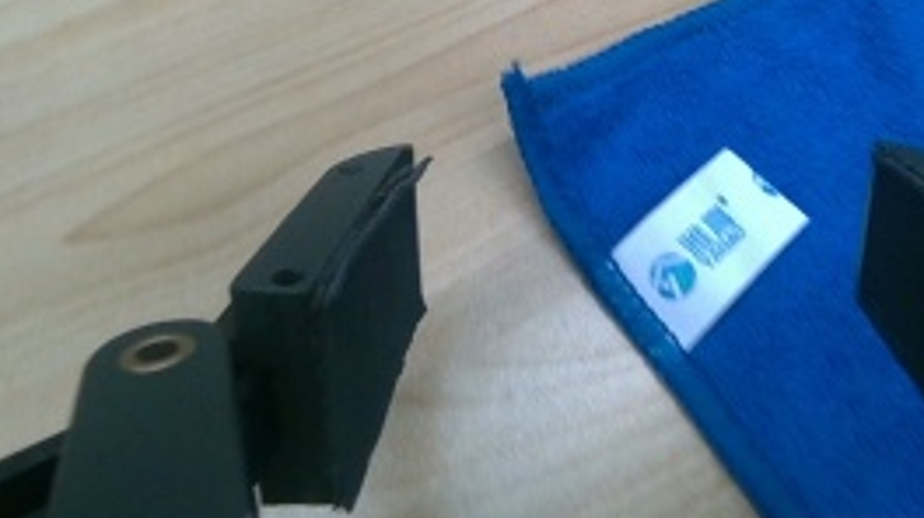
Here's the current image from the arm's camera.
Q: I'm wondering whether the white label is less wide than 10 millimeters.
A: No
